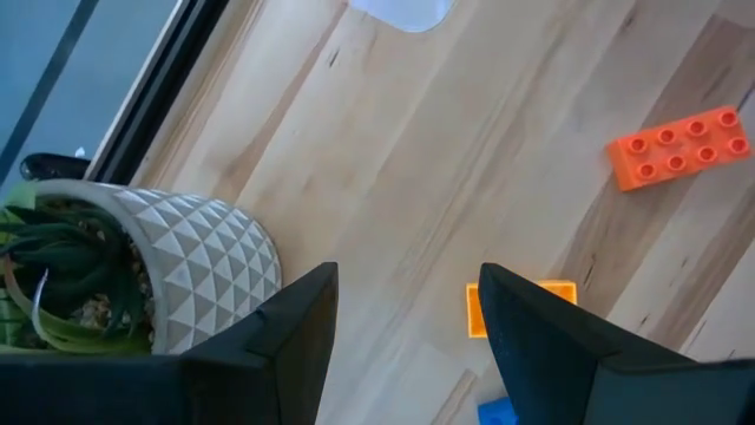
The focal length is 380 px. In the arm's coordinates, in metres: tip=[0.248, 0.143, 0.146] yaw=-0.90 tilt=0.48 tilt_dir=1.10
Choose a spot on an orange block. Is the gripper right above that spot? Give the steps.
Orange block: at (675, 149)
Spot straight below the gripper: (445, 263)
Offset right in the image ≈ 0.133 m
Offset up in the image ≈ 0.067 m
Image right, in the arm's axes = (cos(yaw), sin(yaw)) = (cos(-0.90), sin(-0.90)) = (0.622, -0.783)
Image up, in the arm's axes = (-sin(yaw), cos(yaw)) = (0.783, 0.622)
Move = offset right × image right + offset up × image up = 0.133 × (0.622, -0.783) + 0.067 × (0.783, 0.622) = (0.135, -0.062) m
Target = tip + move = (0.248, 0.143) + (0.135, -0.062) = (0.383, 0.081) m
Distance to move = √(0.135² + (-0.062)²) = 0.149 m
Lined up (within 0.02 m)? 0.149 ≥ 0.02, so no
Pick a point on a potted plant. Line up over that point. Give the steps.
Potted plant: at (139, 267)
Spot straight below the gripper: (445, 263)
Offset right in the image ≈ -0.131 m
Offset up in the image ≈ 0.003 m
Image right, in the arm's axes = (cos(yaw), sin(yaw)) = (cos(-0.90), sin(-0.90)) = (0.622, -0.783)
Image up, in the arm's axes = (-sin(yaw), cos(yaw)) = (0.783, 0.622)
Move = offset right × image right + offset up × image up = -0.131 × (0.622, -0.783) + 0.003 × (0.783, 0.622) = (-0.079, 0.104) m
Target = tip + move = (0.248, 0.143) + (-0.079, 0.104) = (0.169, 0.247) m
Distance to move = √((-0.079)² + 0.104²) = 0.131 m
Already lined up (within 0.02 m)? 0.131 ≥ 0.02, so no
